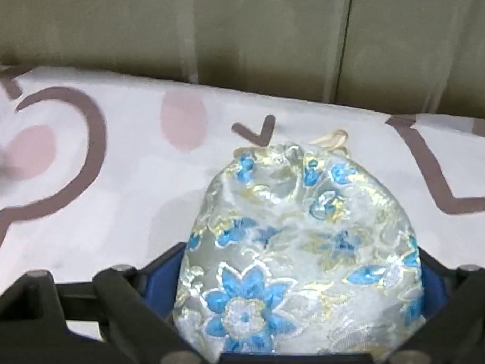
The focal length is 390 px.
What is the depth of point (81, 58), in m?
0.245
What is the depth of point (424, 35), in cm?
21.1
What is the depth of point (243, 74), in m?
0.243
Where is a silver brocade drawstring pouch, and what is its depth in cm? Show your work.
Position in the image: (295, 240)
Opposite edges: (185, 248), (418, 245)
Size in pixels = √((418 − 185)² + (248 − 245)²) = 233 px
Real size ≈ 7.0 cm
Distance from the camera = focal length × real size / size in pixels = 390 × 7.0 / 233 = 11.7 cm
